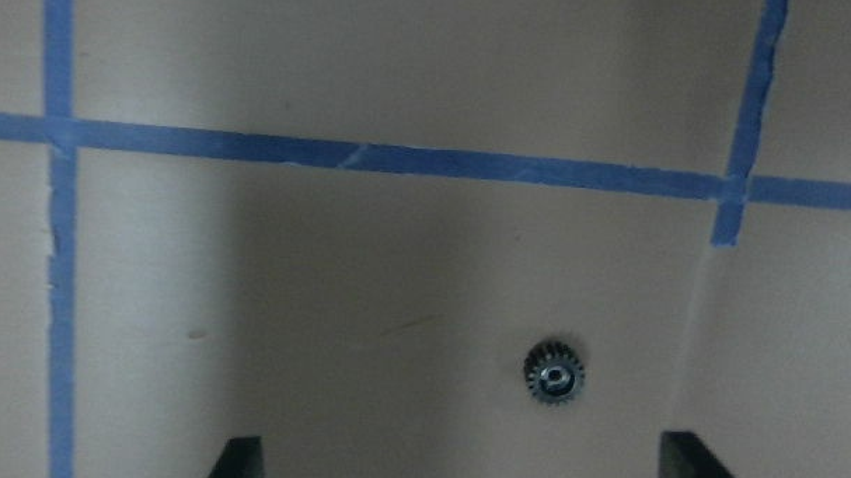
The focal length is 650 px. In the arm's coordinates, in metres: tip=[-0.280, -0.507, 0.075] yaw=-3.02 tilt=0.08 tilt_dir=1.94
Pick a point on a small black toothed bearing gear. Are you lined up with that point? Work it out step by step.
Small black toothed bearing gear: at (553, 369)
Going straight down, the gripper lands at: (436, 321)
Offset right in the image ≈ 0.044 m
Offset up in the image ≈ -0.018 m
Image right, in the arm's axes = (cos(yaw), sin(yaw)) = (cos(-3.02), sin(-3.02)) = (-0.993, -0.121)
Image up, in the arm's axes = (-sin(yaw), cos(yaw)) = (0.121, -0.993)
Move = offset right * image right + offset up * image up = 0.044 * (-0.993, -0.121) + (-0.018) * (0.121, -0.993) = (-0.046, 0.013) m
New position = tip + move = (-0.280, -0.507) + (-0.046, 0.013) = (-0.326, -0.494) m
Length of the move = sqrt((-0.046)^2 + 0.013^2) = 0.048 m
Lined up (within 0.02 m)? 0.048 >= 0.02, so no
